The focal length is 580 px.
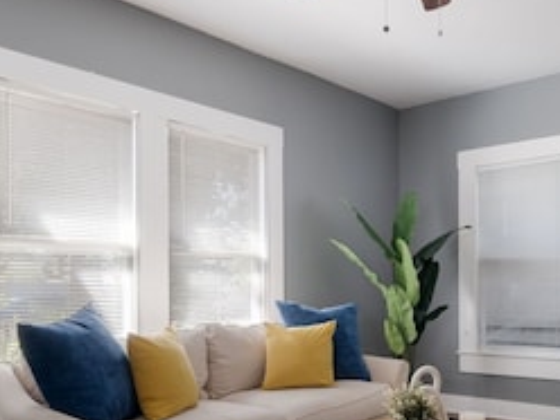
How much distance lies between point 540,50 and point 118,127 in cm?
287

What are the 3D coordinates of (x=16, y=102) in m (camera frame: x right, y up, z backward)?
(-1.28, 0.50, -3.13)

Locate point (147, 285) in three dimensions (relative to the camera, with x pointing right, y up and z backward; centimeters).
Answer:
(-75, -46, -343)

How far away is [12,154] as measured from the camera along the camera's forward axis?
10.1ft

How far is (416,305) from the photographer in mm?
4445

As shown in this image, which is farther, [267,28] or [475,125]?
[475,125]

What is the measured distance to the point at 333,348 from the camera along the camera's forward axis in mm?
3502

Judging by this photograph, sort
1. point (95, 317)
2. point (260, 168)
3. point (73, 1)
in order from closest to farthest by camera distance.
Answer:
point (95, 317), point (73, 1), point (260, 168)

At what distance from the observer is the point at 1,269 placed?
2.97 m

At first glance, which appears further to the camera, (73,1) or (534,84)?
(534,84)

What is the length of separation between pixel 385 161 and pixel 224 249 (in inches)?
79.6

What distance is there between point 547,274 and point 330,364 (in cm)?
213

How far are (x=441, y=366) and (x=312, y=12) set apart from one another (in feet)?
10.1

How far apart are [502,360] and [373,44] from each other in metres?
2.65

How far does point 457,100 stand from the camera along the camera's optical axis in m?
5.10

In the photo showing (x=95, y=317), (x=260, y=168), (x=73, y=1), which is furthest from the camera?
(x=260, y=168)

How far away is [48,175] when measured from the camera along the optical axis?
3.20m

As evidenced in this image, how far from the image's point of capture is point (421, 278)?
179 inches

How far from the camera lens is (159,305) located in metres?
3.46

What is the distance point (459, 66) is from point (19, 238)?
3224mm

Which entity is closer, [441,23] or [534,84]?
[441,23]

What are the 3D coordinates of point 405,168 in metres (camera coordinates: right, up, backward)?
(1.20, 0.36, -5.39)

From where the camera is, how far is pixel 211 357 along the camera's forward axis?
3.20m
